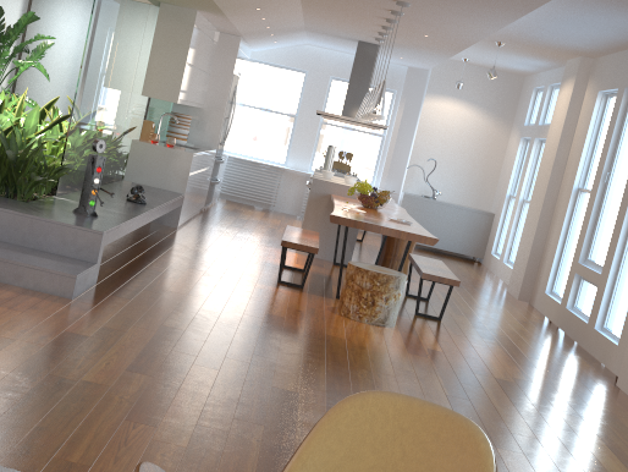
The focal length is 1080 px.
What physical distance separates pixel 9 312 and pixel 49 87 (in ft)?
21.8

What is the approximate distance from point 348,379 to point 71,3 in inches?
285

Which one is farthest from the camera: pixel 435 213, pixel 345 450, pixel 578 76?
pixel 435 213

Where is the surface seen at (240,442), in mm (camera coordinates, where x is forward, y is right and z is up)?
(4517, -310, -863)

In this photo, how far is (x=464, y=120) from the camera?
15.9m

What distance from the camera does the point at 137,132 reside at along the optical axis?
11674 millimetres

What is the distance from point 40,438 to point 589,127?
28.0 ft

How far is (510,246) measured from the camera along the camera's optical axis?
14156mm

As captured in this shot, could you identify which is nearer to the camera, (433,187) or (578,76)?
(578,76)

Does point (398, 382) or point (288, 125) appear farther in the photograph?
point (288, 125)

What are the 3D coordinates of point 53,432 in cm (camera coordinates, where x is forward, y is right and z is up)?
(406, -99, -75)

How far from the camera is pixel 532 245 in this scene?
12.1 metres

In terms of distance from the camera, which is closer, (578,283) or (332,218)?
(332,218)

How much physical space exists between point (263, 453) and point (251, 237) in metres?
7.79

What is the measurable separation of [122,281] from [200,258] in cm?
208

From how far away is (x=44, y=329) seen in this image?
18.5 feet

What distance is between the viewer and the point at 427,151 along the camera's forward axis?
15.9 metres

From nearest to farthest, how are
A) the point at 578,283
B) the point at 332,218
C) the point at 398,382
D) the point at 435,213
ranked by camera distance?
the point at 398,382 → the point at 332,218 → the point at 578,283 → the point at 435,213

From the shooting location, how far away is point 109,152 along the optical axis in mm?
10322

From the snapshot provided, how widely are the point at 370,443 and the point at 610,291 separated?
23.4 feet

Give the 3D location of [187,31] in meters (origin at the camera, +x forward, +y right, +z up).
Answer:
(11.26, -1.32, 2.13)

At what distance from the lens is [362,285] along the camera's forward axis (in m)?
8.22

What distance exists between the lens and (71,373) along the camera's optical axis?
194 inches
